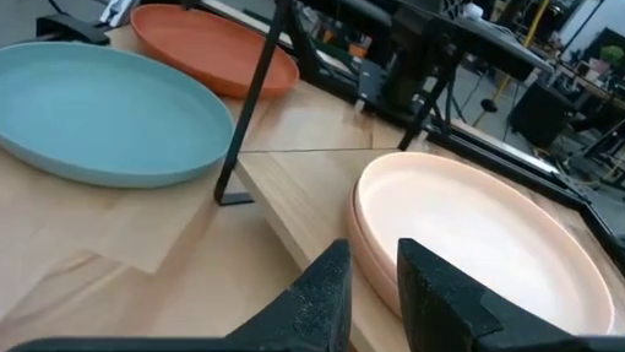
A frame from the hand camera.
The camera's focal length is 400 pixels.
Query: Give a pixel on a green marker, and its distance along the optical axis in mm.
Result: Not in view.
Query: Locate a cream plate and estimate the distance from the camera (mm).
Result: 478,238, 281 mm
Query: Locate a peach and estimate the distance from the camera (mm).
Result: No peach in this image.
